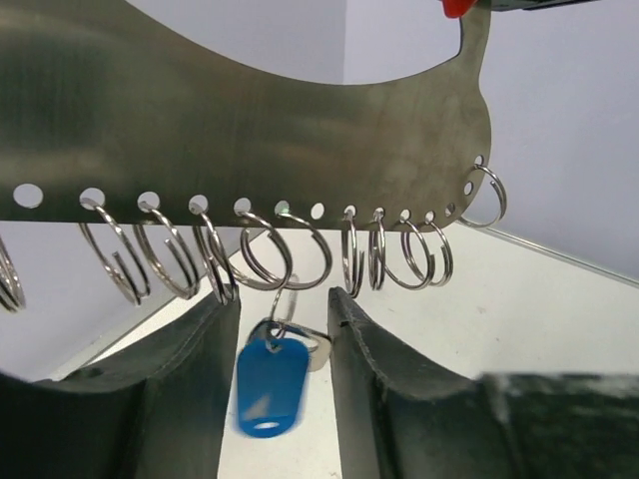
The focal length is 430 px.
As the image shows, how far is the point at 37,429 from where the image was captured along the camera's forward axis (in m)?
0.041

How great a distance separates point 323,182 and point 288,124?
0.056 feet

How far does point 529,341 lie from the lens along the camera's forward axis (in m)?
0.597

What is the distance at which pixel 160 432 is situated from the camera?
67 mm

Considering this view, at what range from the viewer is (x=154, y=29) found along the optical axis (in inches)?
2.92

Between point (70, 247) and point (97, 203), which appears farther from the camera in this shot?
point (70, 247)

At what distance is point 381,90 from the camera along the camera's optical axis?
105 mm

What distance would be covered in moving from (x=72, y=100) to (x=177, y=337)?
5.1cm

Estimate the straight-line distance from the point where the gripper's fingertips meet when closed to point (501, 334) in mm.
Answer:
540

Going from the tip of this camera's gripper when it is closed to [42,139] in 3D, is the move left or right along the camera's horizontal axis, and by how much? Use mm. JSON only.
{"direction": "left", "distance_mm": 34}

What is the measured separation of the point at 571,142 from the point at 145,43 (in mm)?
764

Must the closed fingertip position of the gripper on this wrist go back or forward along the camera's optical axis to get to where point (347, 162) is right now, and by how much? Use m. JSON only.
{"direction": "back", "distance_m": 0.043}

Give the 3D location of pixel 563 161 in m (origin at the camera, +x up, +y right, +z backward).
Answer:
(0.126, 0.394, -0.716)

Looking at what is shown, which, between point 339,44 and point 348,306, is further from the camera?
point 339,44

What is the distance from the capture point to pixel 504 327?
0.615 m

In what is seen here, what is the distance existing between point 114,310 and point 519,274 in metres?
0.629

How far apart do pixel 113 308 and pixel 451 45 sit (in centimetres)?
68.2

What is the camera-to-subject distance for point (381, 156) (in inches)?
4.37

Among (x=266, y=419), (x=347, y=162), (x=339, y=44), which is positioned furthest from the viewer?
(x=339, y=44)

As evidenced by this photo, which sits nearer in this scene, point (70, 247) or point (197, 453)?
point (197, 453)

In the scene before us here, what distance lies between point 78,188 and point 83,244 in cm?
53.0

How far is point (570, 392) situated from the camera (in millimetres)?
33

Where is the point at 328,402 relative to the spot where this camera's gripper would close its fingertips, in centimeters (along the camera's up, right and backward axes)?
(-17.9, 2.4, -37.3)

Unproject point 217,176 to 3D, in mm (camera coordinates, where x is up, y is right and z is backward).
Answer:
(13, -21, -89)

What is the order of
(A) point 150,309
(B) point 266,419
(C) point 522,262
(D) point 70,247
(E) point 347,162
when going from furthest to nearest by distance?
(C) point 522,262 > (A) point 150,309 > (D) point 70,247 > (B) point 266,419 > (E) point 347,162

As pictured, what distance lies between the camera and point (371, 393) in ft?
0.201

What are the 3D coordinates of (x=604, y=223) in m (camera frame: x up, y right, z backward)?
(0.027, 0.466, -0.727)
